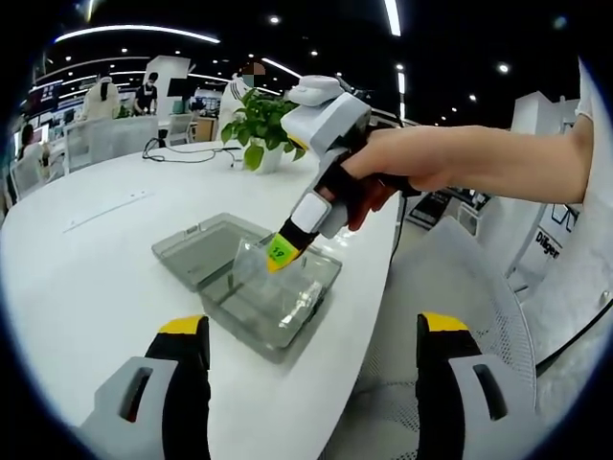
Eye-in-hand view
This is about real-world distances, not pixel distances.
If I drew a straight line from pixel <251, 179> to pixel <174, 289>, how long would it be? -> Approximately 474 millimeters
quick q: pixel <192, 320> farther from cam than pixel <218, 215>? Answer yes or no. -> No
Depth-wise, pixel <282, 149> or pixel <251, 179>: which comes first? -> Pixel <251, 179>
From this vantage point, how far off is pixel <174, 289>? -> Approximately 211 millimeters
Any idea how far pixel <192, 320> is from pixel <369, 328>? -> Approximately 228 millimeters
